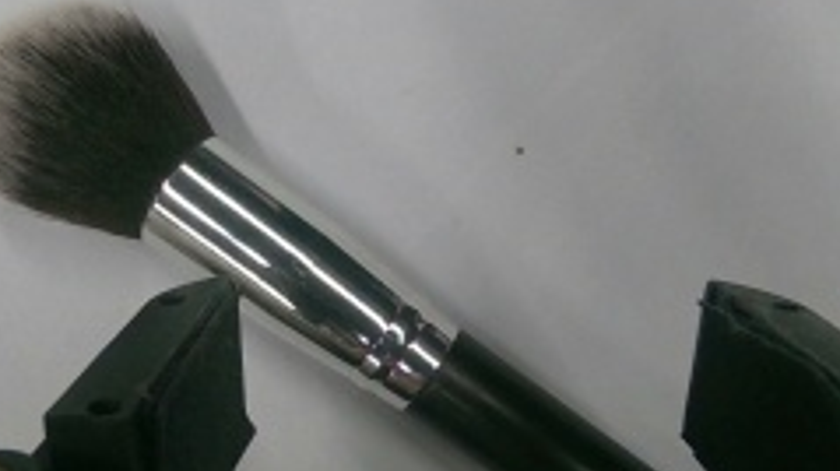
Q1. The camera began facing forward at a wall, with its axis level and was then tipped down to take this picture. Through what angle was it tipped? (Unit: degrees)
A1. 85

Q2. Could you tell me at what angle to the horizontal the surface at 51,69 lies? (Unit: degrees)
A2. 8

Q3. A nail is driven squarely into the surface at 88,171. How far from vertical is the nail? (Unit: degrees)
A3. 29

